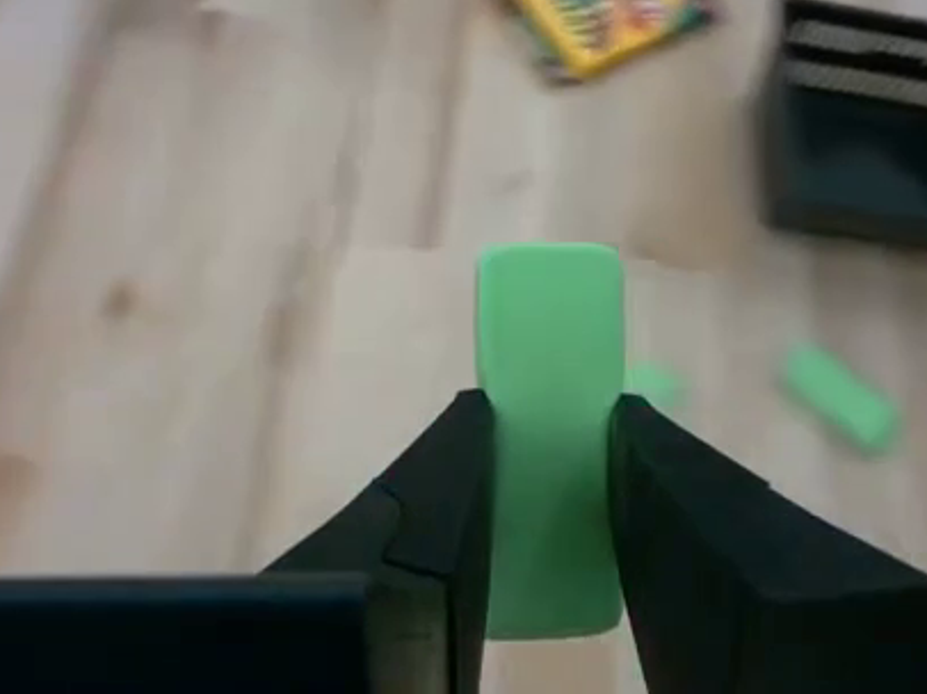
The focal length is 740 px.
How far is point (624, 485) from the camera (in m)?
0.090
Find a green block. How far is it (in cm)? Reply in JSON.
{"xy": [855, 409], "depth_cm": 32.7}
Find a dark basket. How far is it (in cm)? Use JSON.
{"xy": [916, 119], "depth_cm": 40.5}
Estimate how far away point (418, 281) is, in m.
0.330
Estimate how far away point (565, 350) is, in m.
0.106
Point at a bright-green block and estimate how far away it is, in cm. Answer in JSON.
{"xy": [551, 286], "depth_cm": 10.7}
